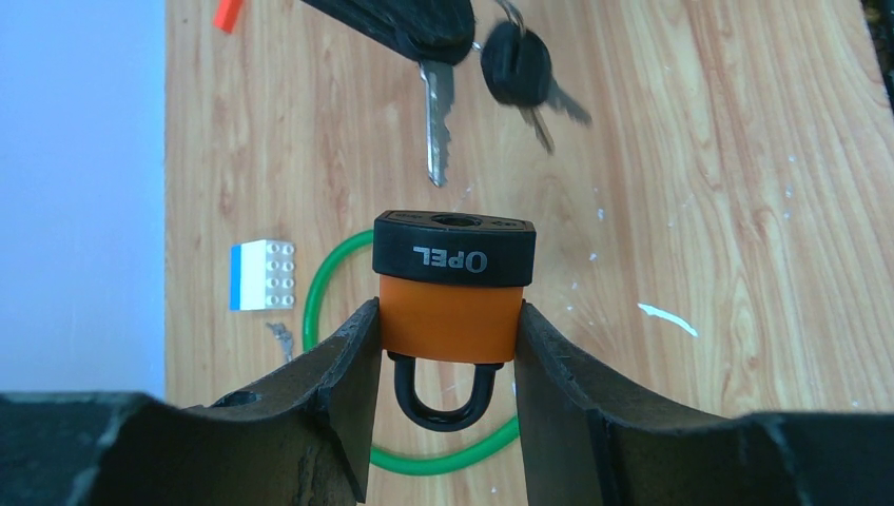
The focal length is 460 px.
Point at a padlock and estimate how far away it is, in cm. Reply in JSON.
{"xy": [451, 257], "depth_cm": 12.3}
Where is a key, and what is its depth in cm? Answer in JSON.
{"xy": [517, 62], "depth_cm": 12.0}
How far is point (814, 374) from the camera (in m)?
0.214
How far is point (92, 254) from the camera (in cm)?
54.9
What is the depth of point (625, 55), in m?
0.277
